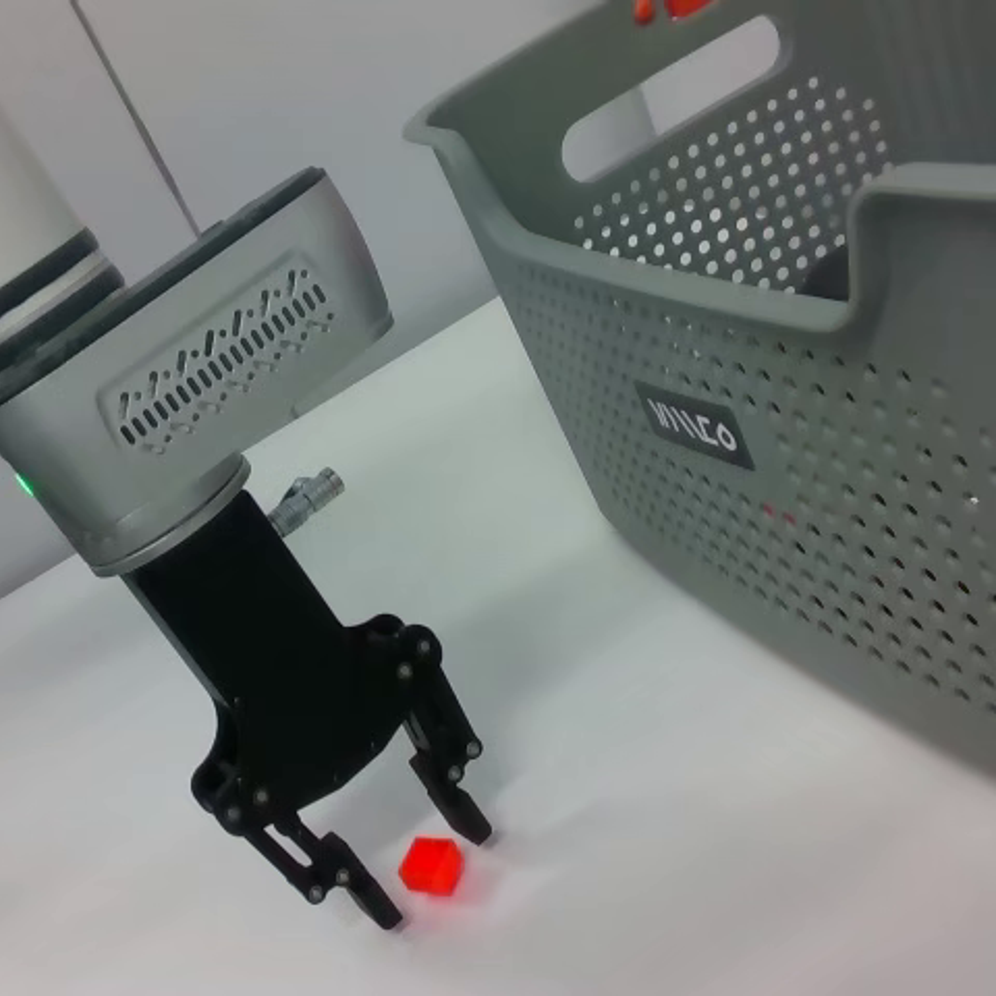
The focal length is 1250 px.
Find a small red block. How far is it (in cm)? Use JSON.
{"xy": [430, 870], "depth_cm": 41.5}
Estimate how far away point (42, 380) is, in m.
0.316
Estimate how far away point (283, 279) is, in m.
0.332
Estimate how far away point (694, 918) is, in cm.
36.6
